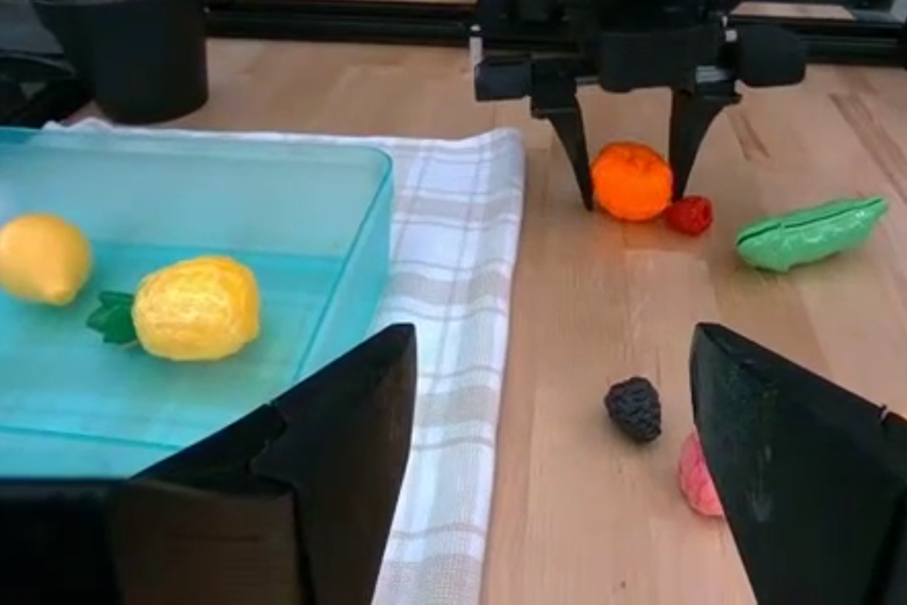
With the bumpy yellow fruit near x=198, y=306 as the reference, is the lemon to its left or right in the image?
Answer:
left
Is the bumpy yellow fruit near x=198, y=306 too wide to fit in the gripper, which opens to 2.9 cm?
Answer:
yes
